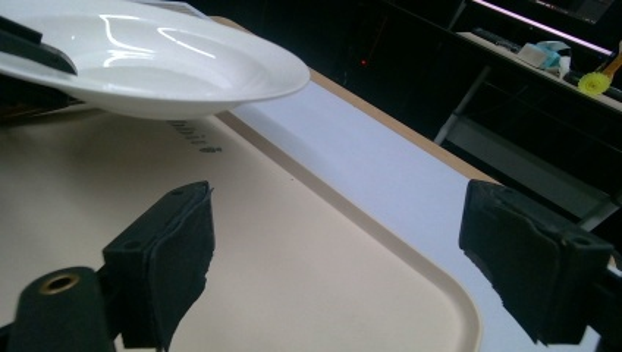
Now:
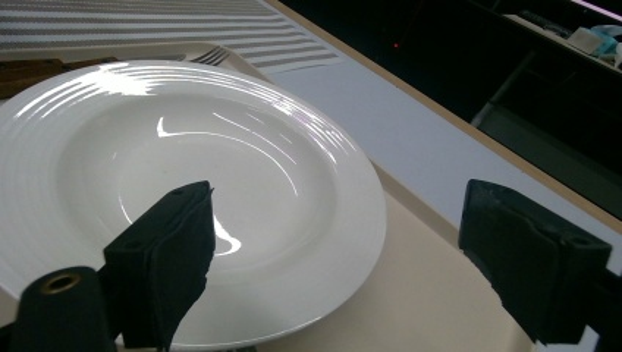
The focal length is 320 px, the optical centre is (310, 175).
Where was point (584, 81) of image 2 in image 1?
[537, 91]
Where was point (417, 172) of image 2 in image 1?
[374, 192]
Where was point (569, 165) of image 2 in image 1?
[531, 169]
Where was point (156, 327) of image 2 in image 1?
on the gripper
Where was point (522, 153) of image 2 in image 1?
[488, 160]
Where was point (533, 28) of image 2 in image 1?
[486, 45]
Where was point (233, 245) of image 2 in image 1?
hidden
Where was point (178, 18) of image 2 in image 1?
hidden
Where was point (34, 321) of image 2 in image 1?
on the gripper
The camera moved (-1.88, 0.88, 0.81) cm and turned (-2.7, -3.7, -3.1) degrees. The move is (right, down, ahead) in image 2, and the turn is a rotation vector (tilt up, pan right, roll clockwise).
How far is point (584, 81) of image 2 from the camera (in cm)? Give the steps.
Match in image 1: (537, 91)
Lens distortion: small
Corrected for the turn = (537, 91) rotated by (2.7, 3.7, 3.1) degrees = (578, 84)
Disparity in x = 578 − 584 = -6 px, too small to triangulate
Depth by eye ≈ 134.4 cm
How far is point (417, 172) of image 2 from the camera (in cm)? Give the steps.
Match in image 1: (374, 192)
Lens distortion: small
Corrected for the turn = (374, 192) rotated by (2.7, 3.7, 3.1) degrees = (395, 181)
Disparity in x = 395 − 417 = -22 px
Pixels from centre = 395 − 310 = 85 px
Depth = (focal length × move right − pixels from centre × move ahead) / disparity = (320 × (-1.88) − 85 × 0.81) / (-22) = (-601.6 − 68.85) / (-22) = -670.45 / (-22) = 30.5 cm
